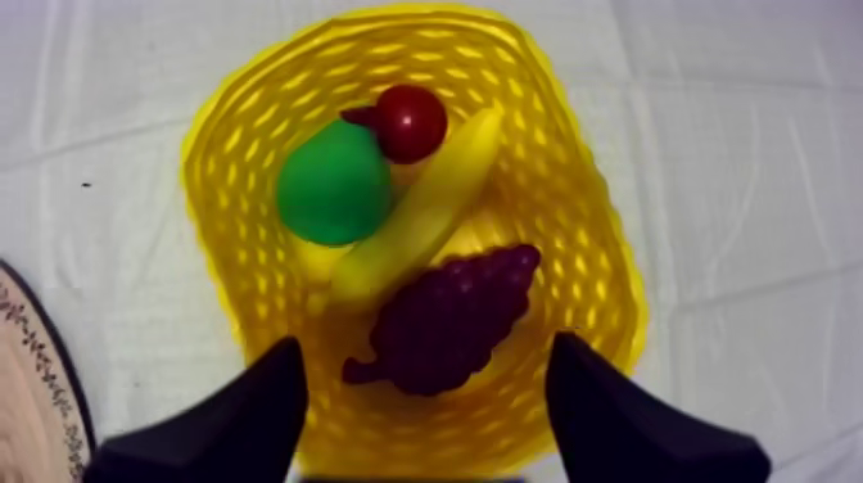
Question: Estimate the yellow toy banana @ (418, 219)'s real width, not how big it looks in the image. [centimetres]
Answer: About 3.6 centimetres.

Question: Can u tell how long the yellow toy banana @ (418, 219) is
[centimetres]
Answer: About 13.4 centimetres.

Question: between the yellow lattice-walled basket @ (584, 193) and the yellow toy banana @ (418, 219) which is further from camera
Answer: The yellow toy banana.

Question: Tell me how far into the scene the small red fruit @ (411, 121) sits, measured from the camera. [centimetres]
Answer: About 27.8 centimetres.

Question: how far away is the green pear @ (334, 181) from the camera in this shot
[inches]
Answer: About 10.1 inches.

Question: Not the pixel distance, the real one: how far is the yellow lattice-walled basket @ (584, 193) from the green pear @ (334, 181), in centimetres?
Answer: About 12.8 centimetres.

